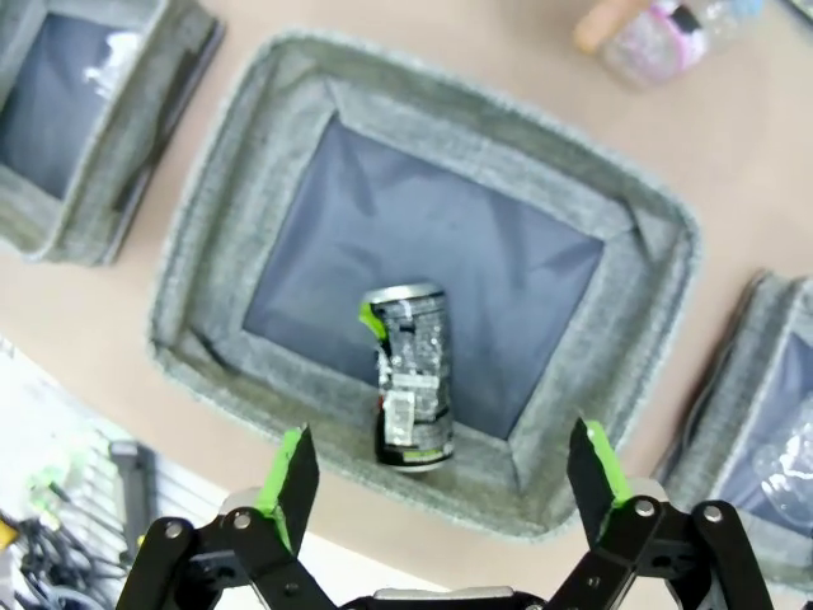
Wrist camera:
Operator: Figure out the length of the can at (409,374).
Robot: Maybe 4.4 in.
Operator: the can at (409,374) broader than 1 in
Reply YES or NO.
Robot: YES
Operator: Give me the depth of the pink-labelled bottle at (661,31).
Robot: Depth: 9.3 in.
